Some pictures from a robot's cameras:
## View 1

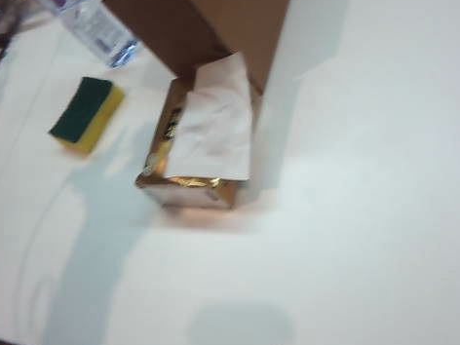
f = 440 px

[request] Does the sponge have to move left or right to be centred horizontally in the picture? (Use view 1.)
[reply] right
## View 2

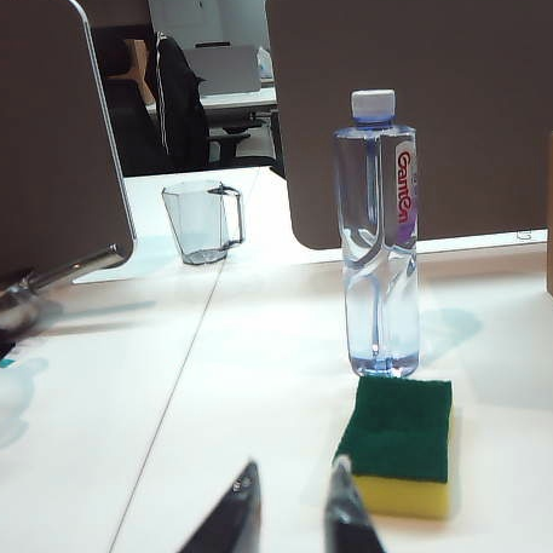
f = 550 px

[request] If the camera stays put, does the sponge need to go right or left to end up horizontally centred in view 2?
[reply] left
